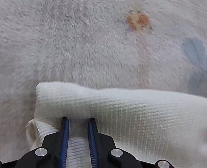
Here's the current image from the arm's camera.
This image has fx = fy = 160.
Relative to the camera, point (175, 142) sits at a depth of 5.7 inches.
Relative to the camera, the fluffy white blanket near (51, 23) sits at a depth of 6.6 inches.
Relative to the camera, point (68, 96) sits at a depth of 4.9 inches.
Relative to the camera, the white waffle-knit garment near (140, 124) sits at a depth of 5.3 inches.
Relative to the camera, point (183, 11) sits at a depth of 8.8 inches.
Relative to the camera, point (20, 31) sits at a depth of 6.3 inches.
